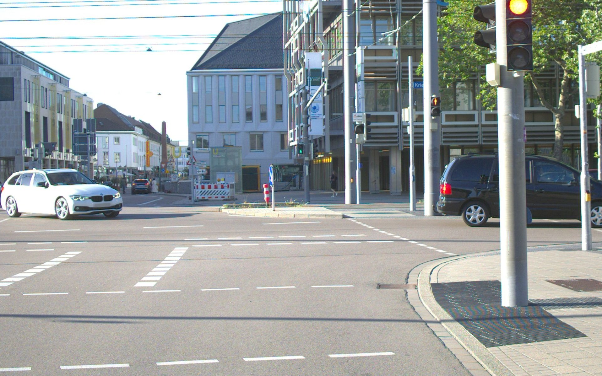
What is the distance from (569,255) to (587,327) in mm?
8274

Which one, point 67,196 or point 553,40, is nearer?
point 67,196

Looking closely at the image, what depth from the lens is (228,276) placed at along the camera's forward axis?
14.9 m

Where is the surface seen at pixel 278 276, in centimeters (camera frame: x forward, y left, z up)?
(1488, 32, -121)

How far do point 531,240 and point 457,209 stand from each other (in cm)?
393

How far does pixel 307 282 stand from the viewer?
1399cm

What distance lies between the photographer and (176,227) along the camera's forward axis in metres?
26.1

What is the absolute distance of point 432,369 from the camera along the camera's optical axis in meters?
8.20

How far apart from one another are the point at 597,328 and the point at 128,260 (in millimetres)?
9754

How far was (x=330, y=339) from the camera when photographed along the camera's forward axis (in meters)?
9.56

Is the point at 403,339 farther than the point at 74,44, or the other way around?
the point at 74,44

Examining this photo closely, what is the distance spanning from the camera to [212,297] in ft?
41.1

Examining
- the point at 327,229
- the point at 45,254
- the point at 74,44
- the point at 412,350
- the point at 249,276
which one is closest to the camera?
the point at 412,350

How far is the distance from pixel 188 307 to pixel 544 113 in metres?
58.7

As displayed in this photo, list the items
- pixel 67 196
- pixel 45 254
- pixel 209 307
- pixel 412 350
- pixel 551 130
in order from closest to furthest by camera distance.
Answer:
pixel 412 350
pixel 209 307
pixel 45 254
pixel 67 196
pixel 551 130

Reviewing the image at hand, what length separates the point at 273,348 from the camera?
29.9 feet

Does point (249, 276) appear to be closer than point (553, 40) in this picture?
Yes

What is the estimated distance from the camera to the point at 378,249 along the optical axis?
19685 millimetres

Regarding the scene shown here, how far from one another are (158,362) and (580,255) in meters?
11.0

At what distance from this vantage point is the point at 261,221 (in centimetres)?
2782

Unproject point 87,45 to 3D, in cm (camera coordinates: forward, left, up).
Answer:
(3649, 724, 480)

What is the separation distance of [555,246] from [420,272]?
5559mm

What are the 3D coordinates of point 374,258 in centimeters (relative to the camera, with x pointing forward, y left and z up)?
(1784, -122, -117)
